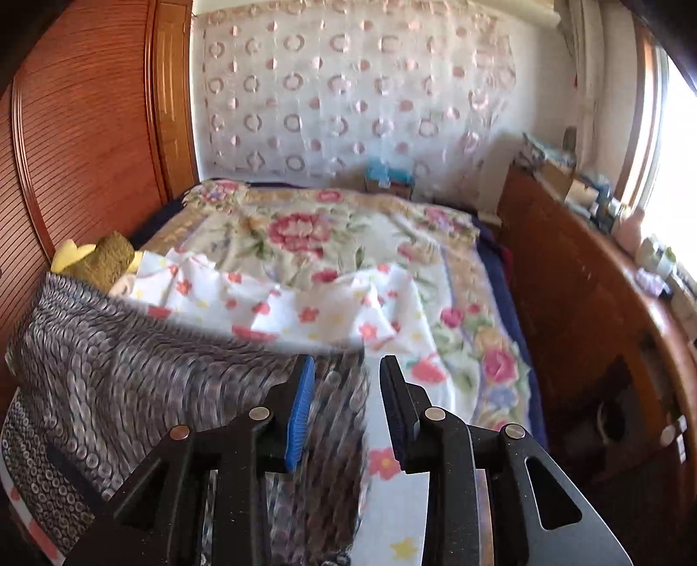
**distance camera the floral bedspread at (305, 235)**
Its depth is about 33.7 in.

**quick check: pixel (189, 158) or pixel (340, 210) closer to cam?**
Pixel (340, 210) sits closer.

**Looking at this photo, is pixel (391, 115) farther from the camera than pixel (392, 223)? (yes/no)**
Yes.

